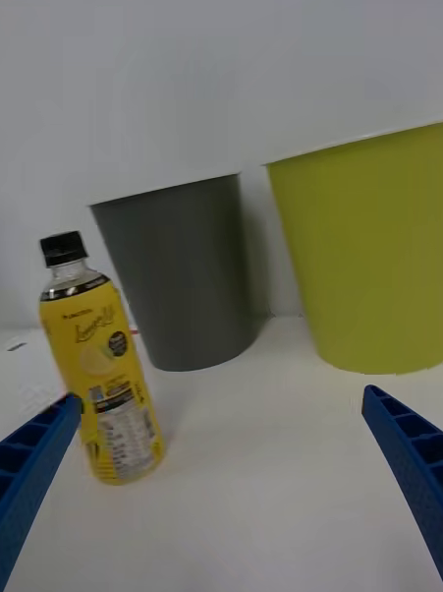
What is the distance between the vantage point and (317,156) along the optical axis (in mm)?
338

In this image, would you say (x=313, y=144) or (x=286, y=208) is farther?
(x=313, y=144)

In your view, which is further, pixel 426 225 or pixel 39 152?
pixel 39 152

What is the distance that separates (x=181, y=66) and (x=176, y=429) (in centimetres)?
47.6

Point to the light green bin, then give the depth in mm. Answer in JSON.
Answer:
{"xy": [375, 253], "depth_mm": 355}

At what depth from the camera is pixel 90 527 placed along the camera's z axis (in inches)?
11.30

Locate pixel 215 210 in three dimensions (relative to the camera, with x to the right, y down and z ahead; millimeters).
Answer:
(-7, -98, 443)

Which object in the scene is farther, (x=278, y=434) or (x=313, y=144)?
(x=313, y=144)

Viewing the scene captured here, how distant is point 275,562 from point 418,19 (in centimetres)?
52.9

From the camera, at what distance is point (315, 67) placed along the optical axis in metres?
0.468

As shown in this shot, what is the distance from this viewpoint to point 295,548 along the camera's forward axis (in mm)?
236

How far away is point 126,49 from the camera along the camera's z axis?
55.2cm

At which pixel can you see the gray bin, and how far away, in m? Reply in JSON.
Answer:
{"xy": [179, 268], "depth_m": 0.448}

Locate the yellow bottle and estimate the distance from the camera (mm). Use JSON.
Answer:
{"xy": [97, 373], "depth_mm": 290}

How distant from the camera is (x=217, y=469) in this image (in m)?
0.317

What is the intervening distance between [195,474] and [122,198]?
0.286 metres

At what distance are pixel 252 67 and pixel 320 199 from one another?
258 millimetres

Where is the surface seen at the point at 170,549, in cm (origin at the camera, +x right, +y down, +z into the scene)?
(-3.4, 16.7, 25.4)

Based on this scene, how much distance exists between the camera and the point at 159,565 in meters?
0.245

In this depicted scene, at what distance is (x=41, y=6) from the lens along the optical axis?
0.576m
